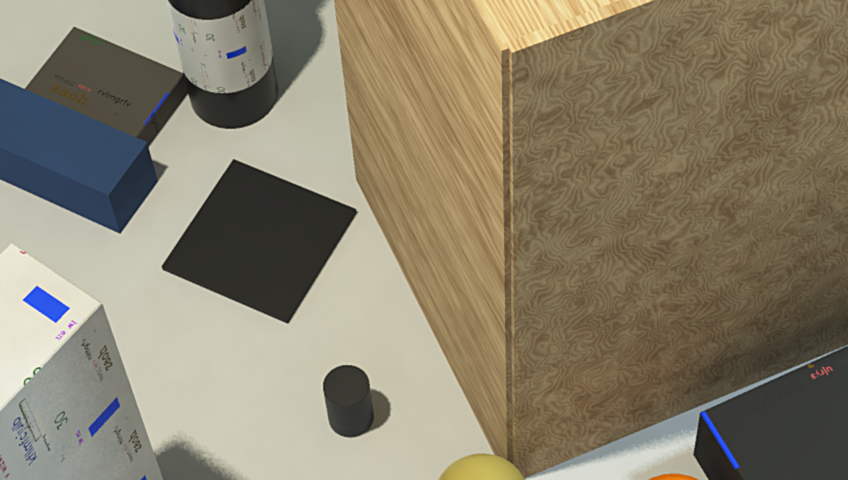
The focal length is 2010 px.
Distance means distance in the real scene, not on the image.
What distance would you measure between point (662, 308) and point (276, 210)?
1.015ft

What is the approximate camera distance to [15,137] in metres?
1.282

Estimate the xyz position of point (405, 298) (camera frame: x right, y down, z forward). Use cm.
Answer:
(-1.2, 3.7, 125.8)

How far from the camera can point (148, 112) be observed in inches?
51.81

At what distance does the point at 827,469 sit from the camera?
3.682 ft

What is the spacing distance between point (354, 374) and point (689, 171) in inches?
11.38

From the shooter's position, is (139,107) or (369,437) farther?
(139,107)

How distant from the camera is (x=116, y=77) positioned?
4.372ft

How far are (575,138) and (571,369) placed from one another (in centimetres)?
22.0

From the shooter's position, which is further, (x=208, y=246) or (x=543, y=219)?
(x=208, y=246)

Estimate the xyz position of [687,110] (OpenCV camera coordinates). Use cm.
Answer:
(12.2, -6.0, 93.3)

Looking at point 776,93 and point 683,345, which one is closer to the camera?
point 776,93

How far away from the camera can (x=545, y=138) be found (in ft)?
2.962

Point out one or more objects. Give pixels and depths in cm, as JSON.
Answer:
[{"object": "box", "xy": [110, 84], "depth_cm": 133.0}]

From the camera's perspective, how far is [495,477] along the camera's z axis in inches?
44.42

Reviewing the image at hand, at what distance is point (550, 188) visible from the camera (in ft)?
3.080

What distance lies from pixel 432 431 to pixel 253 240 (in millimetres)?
177

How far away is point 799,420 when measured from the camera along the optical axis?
113.9 centimetres
